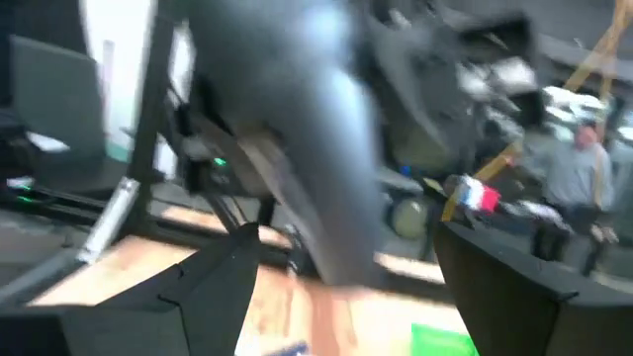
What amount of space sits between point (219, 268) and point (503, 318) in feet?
0.218

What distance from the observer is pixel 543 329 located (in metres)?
0.062

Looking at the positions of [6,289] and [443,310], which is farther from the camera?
[443,310]

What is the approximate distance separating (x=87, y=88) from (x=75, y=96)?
0.076 meters

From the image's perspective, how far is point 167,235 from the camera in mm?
622

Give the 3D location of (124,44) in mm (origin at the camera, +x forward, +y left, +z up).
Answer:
(3025, 1888, 1283)

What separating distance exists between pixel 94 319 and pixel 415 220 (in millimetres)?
3333

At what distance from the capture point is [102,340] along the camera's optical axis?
0.129ft

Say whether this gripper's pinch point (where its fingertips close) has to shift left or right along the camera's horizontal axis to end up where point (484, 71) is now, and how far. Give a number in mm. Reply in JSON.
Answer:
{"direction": "right", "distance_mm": 69}

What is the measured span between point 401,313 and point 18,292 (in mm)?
569

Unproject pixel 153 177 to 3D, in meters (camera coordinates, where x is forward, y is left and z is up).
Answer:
(0.587, 0.309, 0.001)

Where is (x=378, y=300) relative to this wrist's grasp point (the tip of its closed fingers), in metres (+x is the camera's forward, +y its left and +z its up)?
(0.495, -0.097, -0.213)

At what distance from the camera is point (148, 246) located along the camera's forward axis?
0.590 m

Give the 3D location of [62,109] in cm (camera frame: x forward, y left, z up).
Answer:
(155.6, 127.4, 33.9)

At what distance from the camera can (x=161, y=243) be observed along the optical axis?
0.612 meters

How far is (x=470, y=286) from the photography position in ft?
0.281

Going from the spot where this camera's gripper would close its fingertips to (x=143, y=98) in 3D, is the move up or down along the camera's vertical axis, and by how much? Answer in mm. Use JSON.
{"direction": "up", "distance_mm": 155}

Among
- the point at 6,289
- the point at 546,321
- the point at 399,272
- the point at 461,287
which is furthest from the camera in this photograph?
the point at 399,272

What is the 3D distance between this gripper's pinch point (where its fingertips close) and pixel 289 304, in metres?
0.461

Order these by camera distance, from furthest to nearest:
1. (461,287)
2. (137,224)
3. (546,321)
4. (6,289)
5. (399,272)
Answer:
(399,272)
(137,224)
(6,289)
(461,287)
(546,321)

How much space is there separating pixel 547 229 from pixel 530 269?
9.593 feet

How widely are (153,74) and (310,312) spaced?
0.476 m

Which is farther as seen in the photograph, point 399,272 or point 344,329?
point 399,272

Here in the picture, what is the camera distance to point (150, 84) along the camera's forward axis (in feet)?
1.775

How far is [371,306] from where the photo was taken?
0.579m

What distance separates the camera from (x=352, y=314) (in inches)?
21.20

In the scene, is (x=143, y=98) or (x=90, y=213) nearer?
(x=143, y=98)
